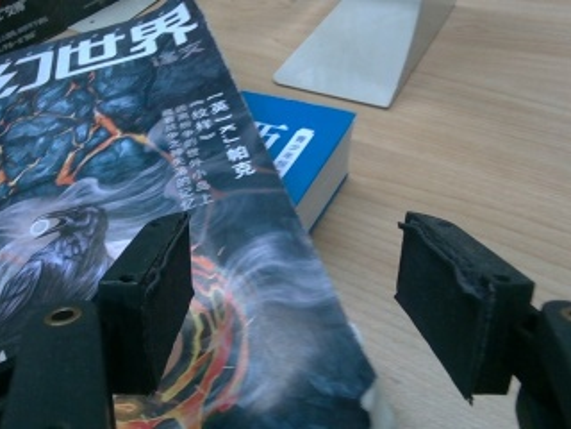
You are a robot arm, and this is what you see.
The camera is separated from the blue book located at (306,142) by 16.4 cm.
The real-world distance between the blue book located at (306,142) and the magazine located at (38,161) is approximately 11.2 cm.
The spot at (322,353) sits 10.0 cm from the camera.
